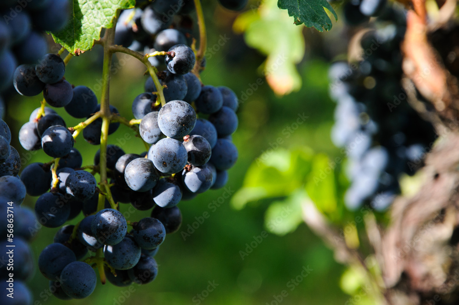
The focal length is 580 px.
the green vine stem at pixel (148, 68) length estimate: 3 centimetres
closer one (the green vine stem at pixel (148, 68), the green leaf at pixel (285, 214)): the green vine stem
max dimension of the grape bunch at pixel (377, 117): 15 centimetres
